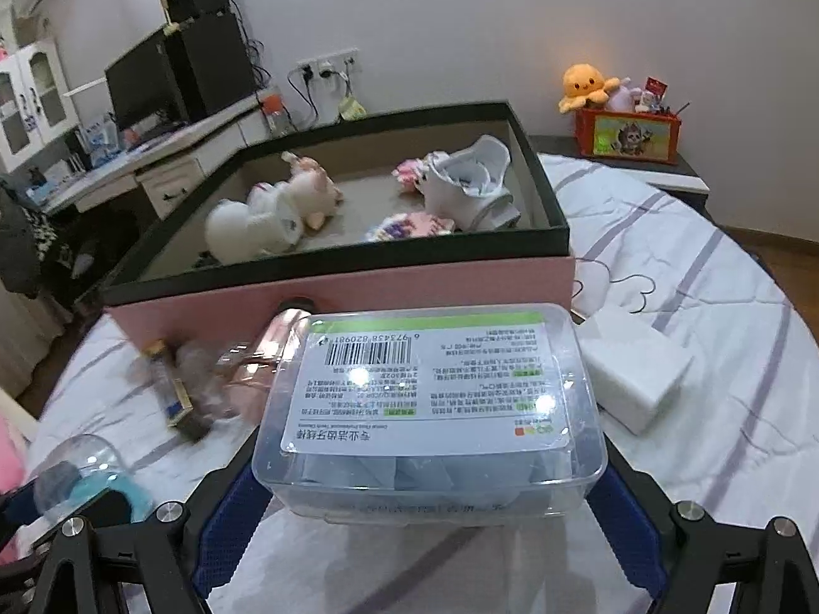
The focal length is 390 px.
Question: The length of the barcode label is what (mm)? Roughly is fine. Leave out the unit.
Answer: 70

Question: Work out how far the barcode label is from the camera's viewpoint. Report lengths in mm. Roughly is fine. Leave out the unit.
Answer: 92

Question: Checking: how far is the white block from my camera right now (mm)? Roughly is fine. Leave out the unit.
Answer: 137

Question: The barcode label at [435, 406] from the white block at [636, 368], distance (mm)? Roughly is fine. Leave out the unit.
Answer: 93

